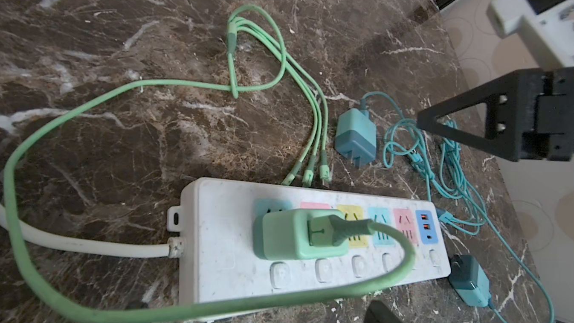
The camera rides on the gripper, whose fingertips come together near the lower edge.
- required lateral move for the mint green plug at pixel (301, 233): Right.
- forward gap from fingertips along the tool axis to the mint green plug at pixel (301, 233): 6 cm.
